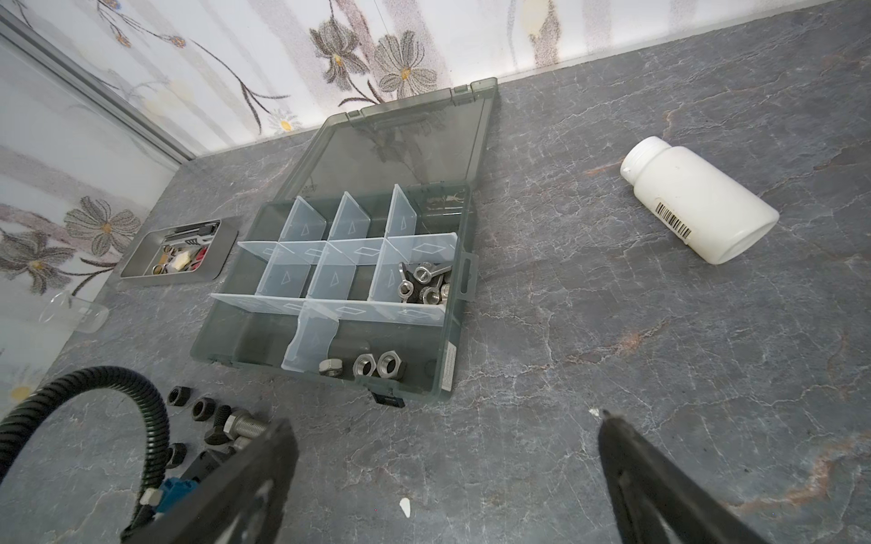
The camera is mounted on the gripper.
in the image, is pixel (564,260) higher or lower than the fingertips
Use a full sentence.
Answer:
Pixel (564,260) is higher in the image.
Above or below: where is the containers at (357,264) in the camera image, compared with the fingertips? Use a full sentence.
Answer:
In the camera image, the containers at (357,264) is above the fingertips.
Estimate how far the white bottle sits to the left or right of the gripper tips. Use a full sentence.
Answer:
The arm's lateral step to align the jaws with the white bottle is 187 millimeters to the right.
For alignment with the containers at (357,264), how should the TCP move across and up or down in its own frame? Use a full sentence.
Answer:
To center the containers at (357,264) on the tool axis, the gripper moves 104 millimeters to the left and 77 millimeters down.
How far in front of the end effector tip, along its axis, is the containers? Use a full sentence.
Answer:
The approach depth from the fingertips to the containers is about 266 millimeters.
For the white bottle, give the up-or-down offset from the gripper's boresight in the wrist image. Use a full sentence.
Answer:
For the arm to point straight at the white bottle, its up/down shift in the gripper's own frame is 22 millimeters up.
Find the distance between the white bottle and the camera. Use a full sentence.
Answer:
The picture puts the white bottle at a depth of 227 millimeters.
